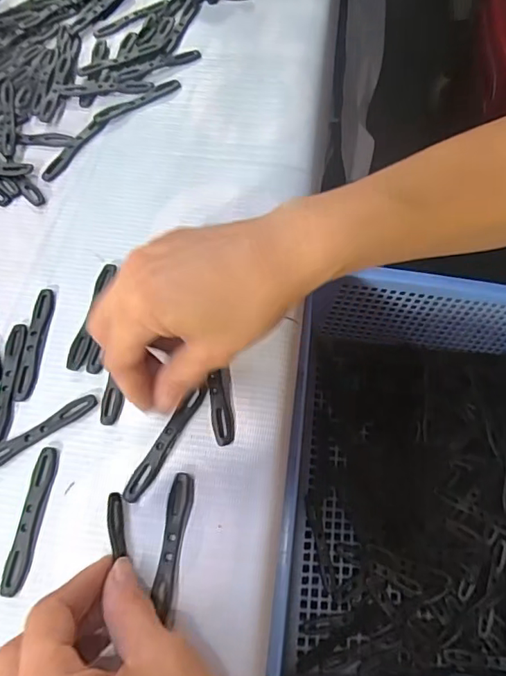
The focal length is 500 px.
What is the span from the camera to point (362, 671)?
1.219 ft

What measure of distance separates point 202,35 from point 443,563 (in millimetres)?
458

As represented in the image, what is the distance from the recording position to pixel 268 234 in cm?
22.7

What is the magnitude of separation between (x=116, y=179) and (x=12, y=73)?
0.444 feet

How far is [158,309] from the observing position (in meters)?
0.224

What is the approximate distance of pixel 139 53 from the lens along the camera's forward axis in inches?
15.34

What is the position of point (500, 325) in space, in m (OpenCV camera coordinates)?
(0.211, -0.012, 0.404)

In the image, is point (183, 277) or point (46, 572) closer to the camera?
point (183, 277)

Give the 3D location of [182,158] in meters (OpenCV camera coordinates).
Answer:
(-0.048, -0.130, 0.356)

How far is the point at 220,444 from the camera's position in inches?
10.97

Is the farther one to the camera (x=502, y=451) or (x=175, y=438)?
(x=502, y=451)

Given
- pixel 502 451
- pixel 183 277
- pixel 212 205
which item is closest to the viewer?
pixel 183 277

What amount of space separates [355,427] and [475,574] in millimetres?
141

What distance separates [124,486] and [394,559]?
0.225 metres

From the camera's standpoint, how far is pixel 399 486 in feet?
1.343

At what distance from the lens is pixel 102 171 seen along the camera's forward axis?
0.356 meters

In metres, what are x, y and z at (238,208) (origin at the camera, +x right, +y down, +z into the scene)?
(-0.008, -0.089, 0.335)

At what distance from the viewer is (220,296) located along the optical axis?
0.223 m

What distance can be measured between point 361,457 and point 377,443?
19 mm

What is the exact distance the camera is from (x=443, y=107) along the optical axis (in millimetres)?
1214

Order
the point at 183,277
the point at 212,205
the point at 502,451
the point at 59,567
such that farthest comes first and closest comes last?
1. the point at 502,451
2. the point at 212,205
3. the point at 59,567
4. the point at 183,277

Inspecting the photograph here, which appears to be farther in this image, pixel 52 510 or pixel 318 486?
pixel 318 486

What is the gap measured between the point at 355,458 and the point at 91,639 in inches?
9.23
